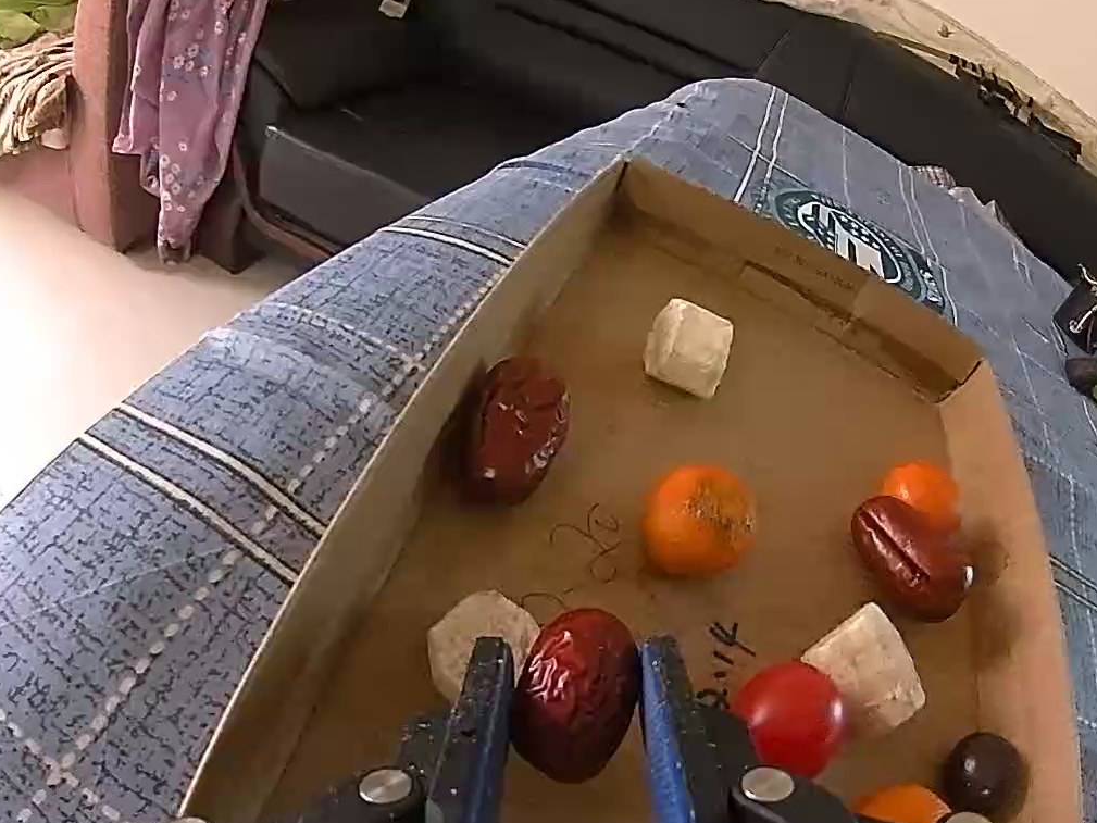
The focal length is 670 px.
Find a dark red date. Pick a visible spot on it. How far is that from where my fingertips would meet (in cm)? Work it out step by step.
Where the fingertips would meet: pixel (575, 656), depth: about 13.1 cm
Dark red date: pixel (578, 691), depth: about 10.4 cm
Ahead = object depth - fingertip depth = 10.4 - 13.1 = -2.7 cm
Right of the fingertips: about 0.1 cm
Down from the fingertips: about -0.1 cm
Straight-line distance = sqrt(ahead^2 + right^2 + down^2) = sqrt((-2.7)^2 + 0.1^2 + (-0.1)^2) = 2.7 cm
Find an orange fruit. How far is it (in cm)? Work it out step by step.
Position in the image: (699, 514)
Opposite edges: (643, 520), (755, 520)
Size in pixels = 755 - 643 = 112 px
True size: about 3.0 cm
Distance from the camera = focal length * true size / size in pixels = 670 * 3.0 / 112 = 17.9 cm
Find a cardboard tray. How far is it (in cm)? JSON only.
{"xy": [844, 383], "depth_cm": 28.0}
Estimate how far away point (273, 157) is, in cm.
102.4
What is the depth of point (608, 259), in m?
0.278
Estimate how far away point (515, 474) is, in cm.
16.9
